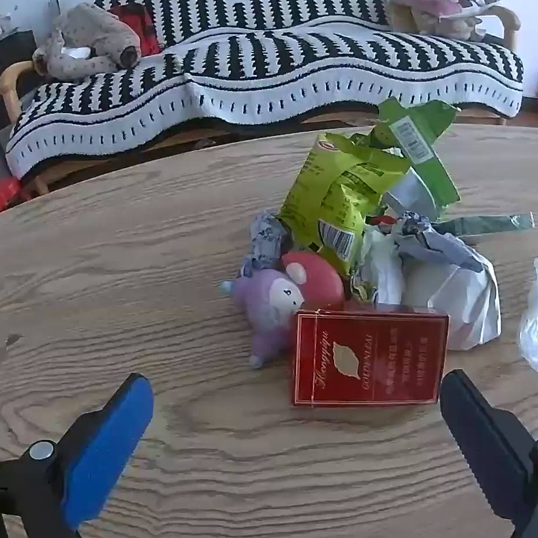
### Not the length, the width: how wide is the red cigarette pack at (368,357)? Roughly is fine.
About 6 cm.

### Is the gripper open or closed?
The gripper is open.

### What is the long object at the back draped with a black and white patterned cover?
It is a sofa or bench with wooden arms.

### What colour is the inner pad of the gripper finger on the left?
The inner pad of the left gripper finger is blue.

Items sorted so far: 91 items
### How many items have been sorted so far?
91 items

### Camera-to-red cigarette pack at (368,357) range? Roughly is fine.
About 19 cm.

